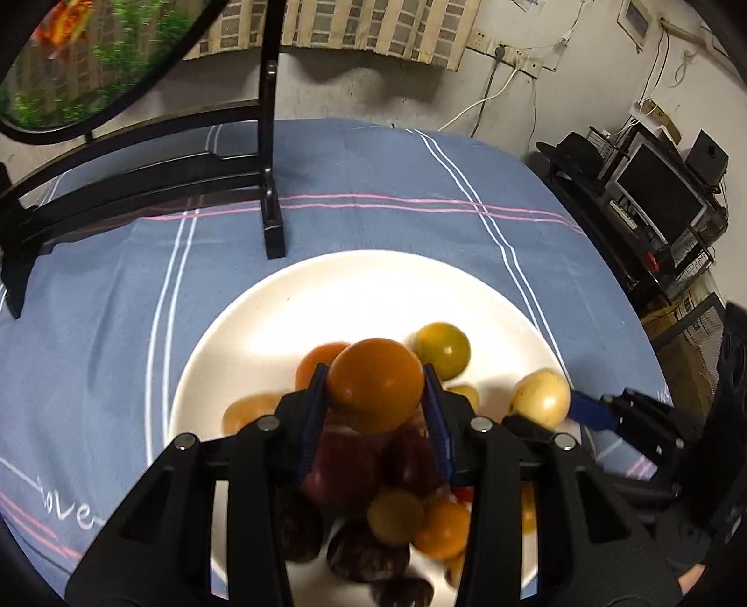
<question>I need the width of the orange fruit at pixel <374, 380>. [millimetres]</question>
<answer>It's about 36 mm across.</answer>
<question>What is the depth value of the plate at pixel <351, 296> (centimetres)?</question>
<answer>The camera is 19.5 cm from the plate at pixel <351, 296>.</answer>
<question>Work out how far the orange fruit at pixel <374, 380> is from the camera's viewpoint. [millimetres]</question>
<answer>The camera is 96 mm from the orange fruit at pixel <374, 380>.</answer>
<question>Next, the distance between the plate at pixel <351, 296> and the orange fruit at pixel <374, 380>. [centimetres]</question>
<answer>Roughly 10.5 cm in a straight line.</answer>
